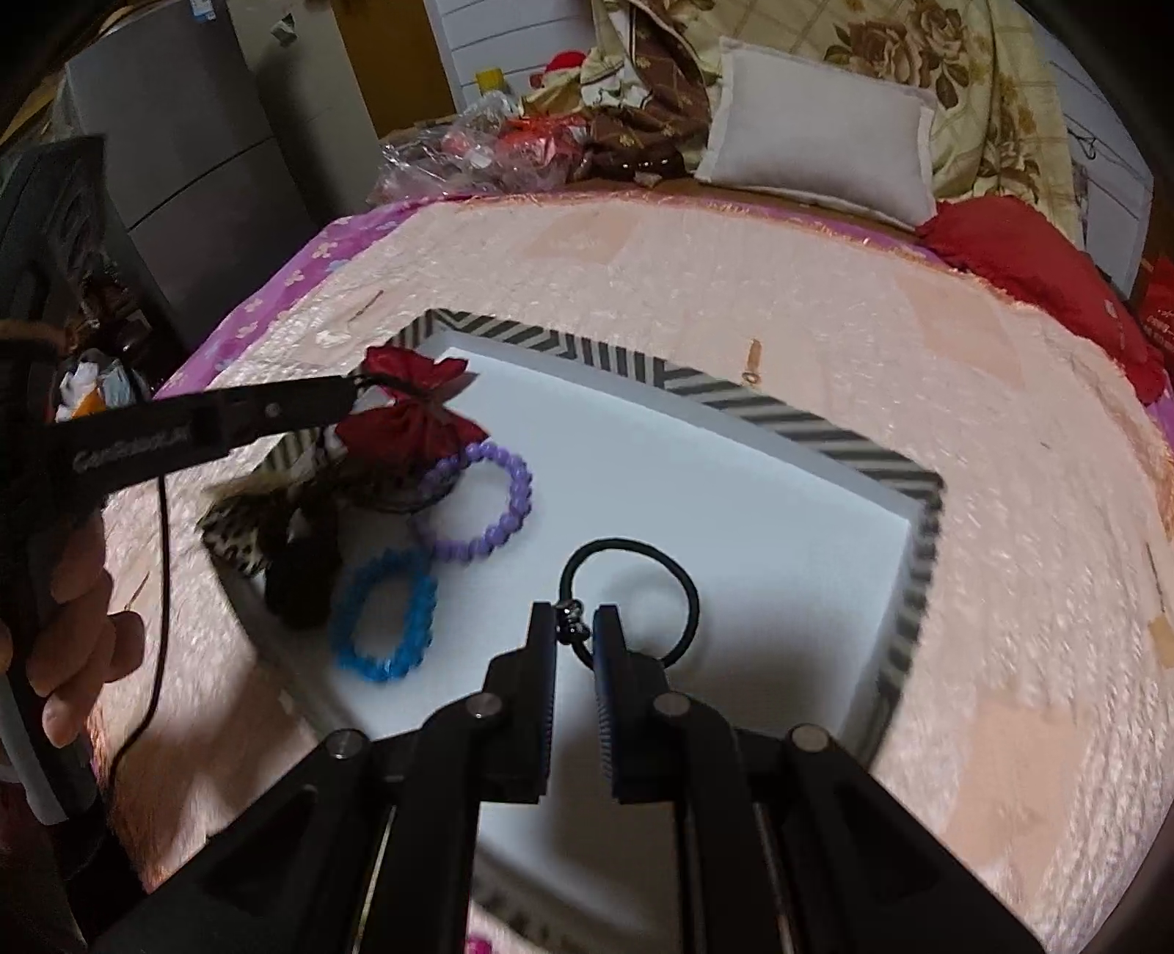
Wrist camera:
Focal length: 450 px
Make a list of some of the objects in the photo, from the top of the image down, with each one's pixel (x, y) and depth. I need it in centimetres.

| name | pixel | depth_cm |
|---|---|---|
| clear plastic bag | [486, 149] | 66.7 |
| purple beaded bracelet | [497, 534] | 20.6 |
| white tray | [806, 543] | 17.8 |
| blue beaded bracelet | [343, 623] | 19.5 |

